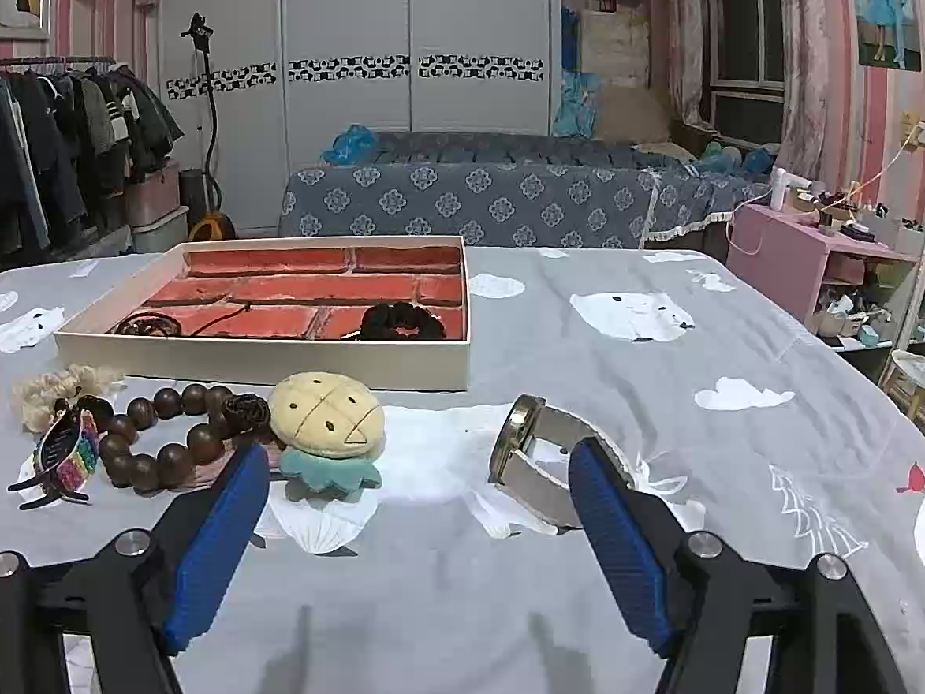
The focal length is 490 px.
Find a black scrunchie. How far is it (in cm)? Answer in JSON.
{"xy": [404, 321], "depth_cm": 38.5}
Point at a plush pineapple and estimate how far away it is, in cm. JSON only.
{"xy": [329, 431], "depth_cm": 23.1}
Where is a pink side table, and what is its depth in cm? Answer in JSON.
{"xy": [810, 246], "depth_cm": 117.4}
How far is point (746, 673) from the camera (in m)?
0.11
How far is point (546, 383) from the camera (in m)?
0.31
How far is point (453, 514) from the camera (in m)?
0.21
